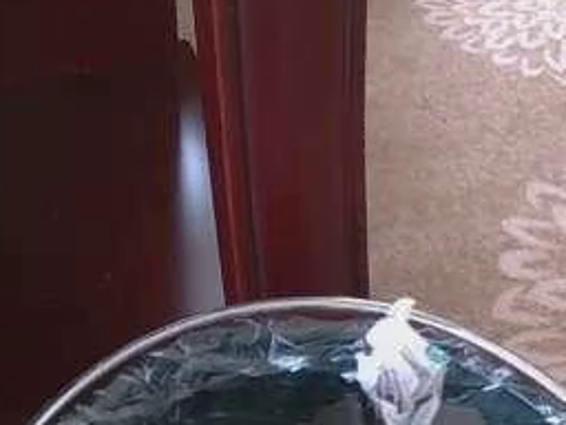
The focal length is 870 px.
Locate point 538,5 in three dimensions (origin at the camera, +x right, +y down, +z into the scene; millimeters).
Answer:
(303, -245, 1003)

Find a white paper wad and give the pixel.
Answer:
(396, 372)

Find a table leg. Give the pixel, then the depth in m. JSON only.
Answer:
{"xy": [288, 21], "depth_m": 0.359}

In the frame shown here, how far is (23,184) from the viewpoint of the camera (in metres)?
0.661

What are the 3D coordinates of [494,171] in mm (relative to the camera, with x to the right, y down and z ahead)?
(195, -38, 785)

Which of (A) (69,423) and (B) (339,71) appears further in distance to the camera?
(B) (339,71)

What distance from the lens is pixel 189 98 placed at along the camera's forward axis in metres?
0.755

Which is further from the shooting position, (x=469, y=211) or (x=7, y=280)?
(x=469, y=211)

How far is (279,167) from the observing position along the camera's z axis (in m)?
0.394

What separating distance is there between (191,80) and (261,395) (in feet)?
1.585

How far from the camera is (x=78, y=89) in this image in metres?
0.750

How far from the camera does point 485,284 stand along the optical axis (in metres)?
0.684

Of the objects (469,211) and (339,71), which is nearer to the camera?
(339,71)

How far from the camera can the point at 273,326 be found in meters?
0.323

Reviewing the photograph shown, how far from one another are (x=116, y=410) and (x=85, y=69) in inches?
19.95

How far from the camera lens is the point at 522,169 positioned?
2.588 feet

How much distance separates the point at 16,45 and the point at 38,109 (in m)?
0.055

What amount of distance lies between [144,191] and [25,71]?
168mm

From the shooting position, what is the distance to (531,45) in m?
0.942
